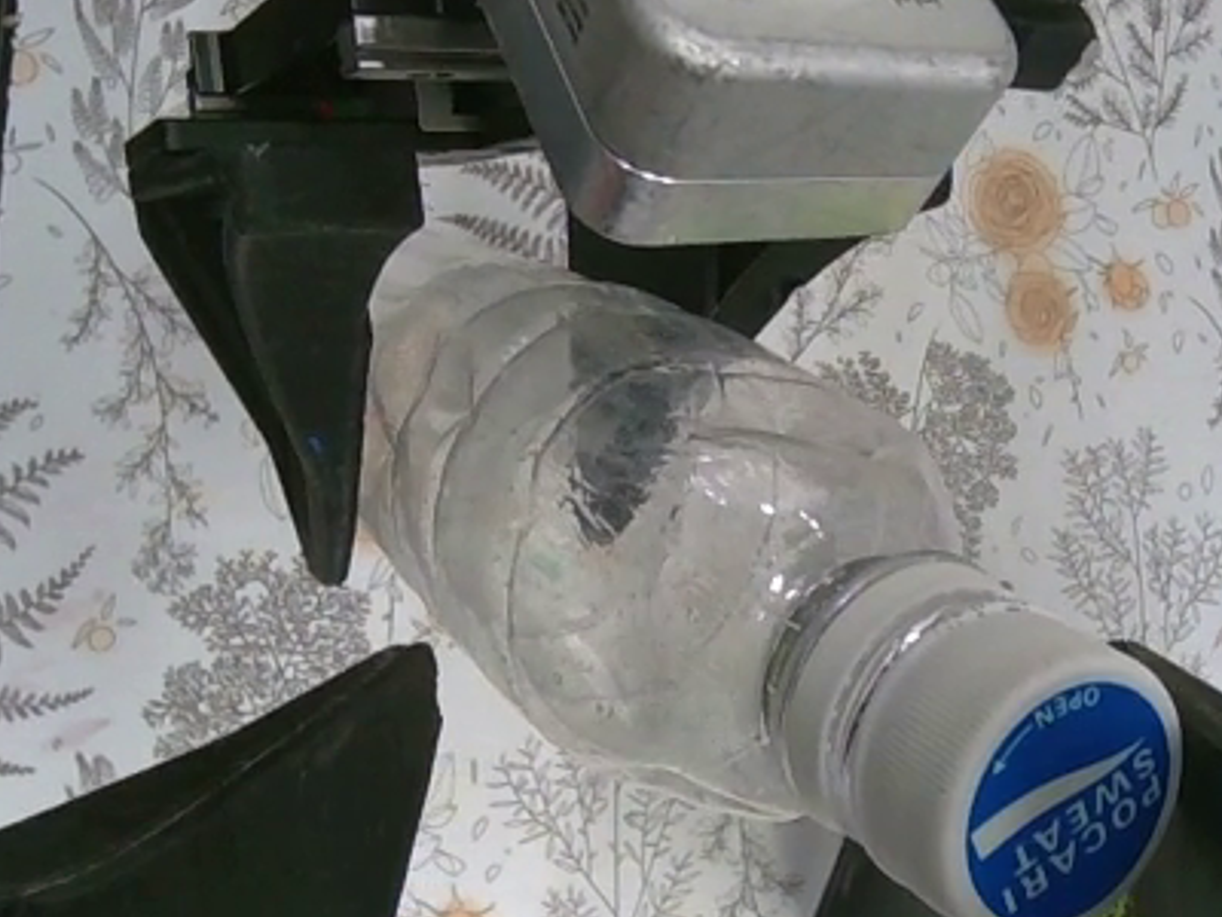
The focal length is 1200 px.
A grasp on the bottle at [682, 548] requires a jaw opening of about 5.4 cm.
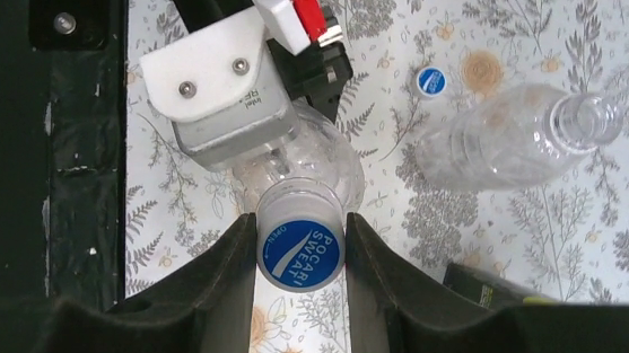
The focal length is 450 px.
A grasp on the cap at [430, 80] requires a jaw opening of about 2.9 cm.
